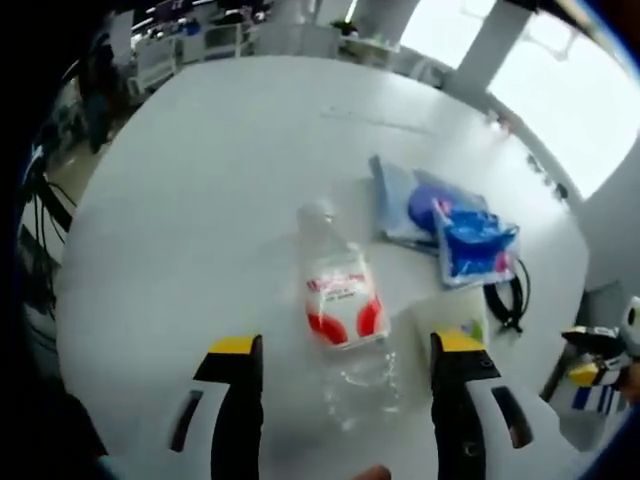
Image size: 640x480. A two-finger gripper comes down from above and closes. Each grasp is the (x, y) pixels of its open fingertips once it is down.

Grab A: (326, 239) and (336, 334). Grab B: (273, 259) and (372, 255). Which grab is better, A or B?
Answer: B

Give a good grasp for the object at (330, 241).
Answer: [[279, 286], [377, 280]]

